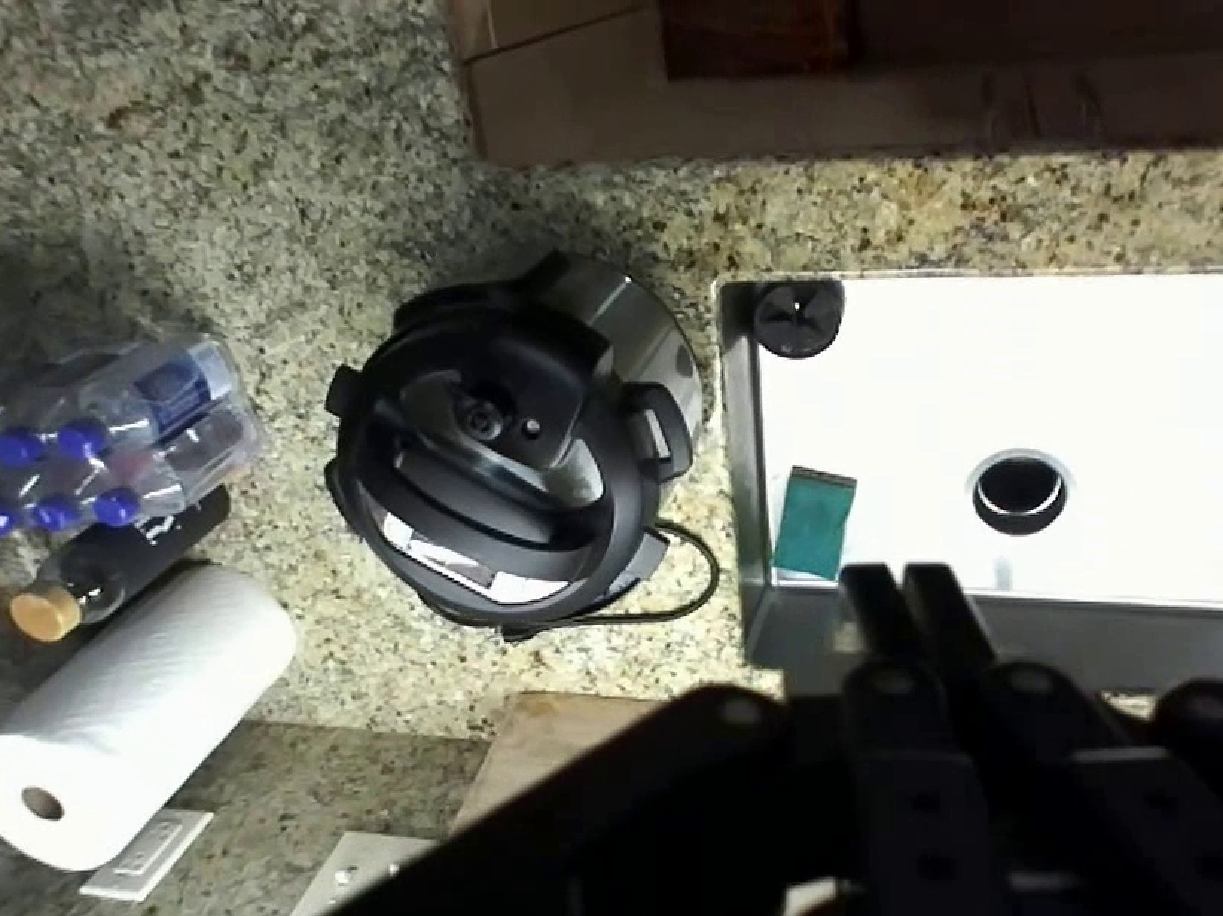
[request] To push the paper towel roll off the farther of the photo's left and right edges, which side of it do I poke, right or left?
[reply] left
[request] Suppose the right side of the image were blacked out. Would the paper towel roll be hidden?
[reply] no
